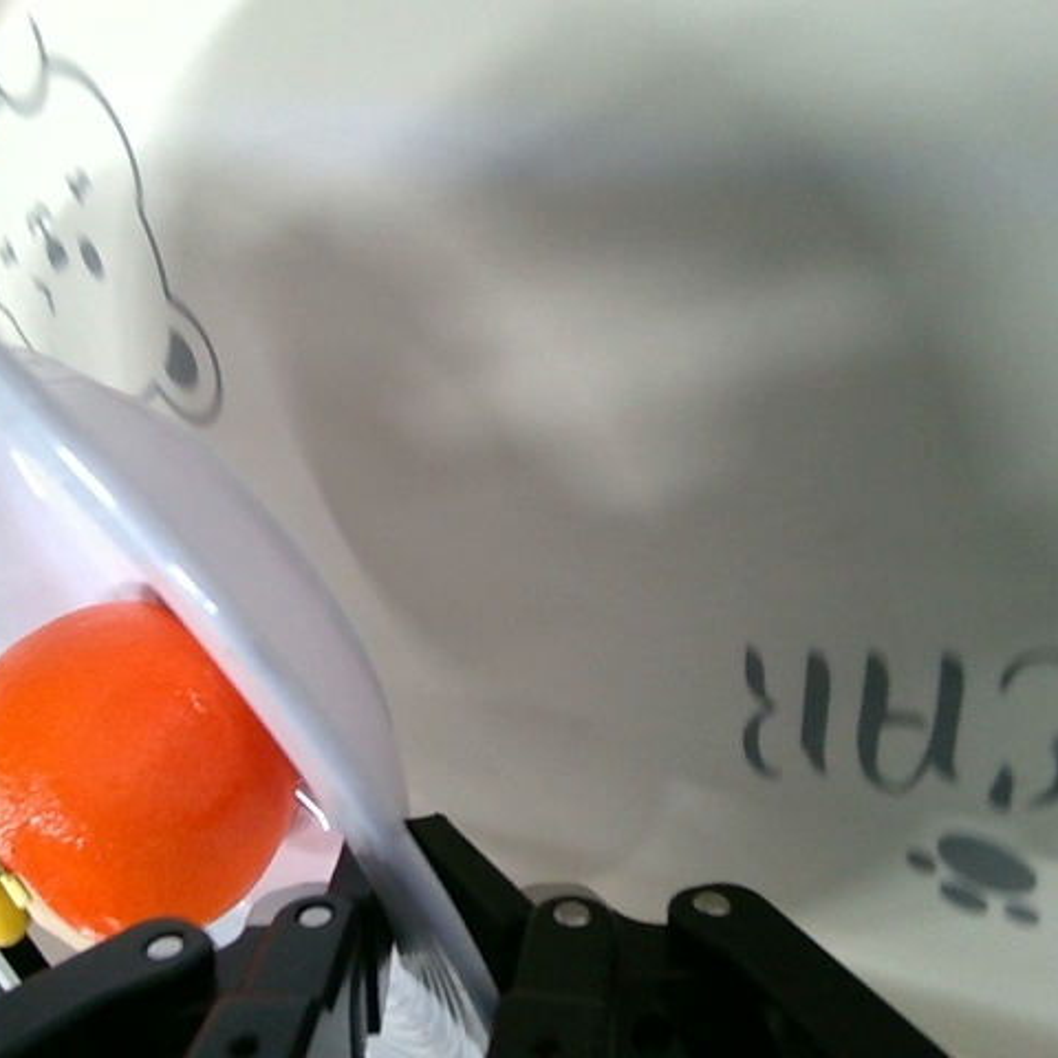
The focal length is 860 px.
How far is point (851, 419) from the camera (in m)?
0.13
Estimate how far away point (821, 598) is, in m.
0.14
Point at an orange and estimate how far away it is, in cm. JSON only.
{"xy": [109, 765], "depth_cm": 14.5}
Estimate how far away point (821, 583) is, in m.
0.14
